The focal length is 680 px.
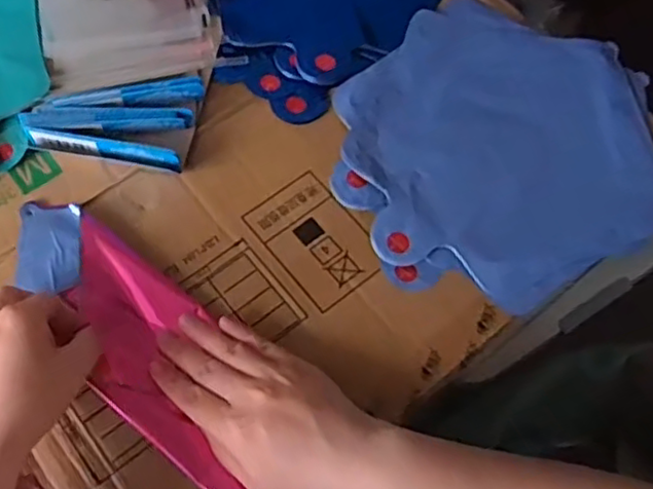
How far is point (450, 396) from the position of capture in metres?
0.99

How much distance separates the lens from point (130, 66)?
1.678ft

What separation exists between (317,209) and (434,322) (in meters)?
0.11

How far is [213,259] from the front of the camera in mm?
467

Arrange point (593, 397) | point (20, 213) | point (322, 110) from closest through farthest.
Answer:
point (20, 213) < point (322, 110) < point (593, 397)

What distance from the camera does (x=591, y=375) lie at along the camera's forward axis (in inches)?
37.68

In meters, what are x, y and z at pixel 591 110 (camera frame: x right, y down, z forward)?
(0.202, -0.106, 0.572)

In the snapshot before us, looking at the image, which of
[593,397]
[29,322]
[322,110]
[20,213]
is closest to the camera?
[29,322]

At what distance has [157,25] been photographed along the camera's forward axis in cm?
53.6

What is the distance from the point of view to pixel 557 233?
52.6 cm

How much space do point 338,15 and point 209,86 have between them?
0.13 m

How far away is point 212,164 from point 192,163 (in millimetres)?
15

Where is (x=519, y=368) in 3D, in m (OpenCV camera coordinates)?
(0.254, 0.168, 0.980)

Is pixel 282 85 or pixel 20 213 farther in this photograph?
pixel 282 85

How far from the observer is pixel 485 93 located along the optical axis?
22.22 inches

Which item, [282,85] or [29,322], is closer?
[29,322]

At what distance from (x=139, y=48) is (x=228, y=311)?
22.8cm

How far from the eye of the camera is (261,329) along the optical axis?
0.45 meters

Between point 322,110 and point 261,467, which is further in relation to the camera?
point 322,110

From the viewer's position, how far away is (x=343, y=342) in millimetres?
465

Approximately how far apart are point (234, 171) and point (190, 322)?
4.96 inches

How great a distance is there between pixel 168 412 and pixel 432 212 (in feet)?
0.77

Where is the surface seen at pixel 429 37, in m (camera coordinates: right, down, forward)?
(0.080, -0.169, 0.572)
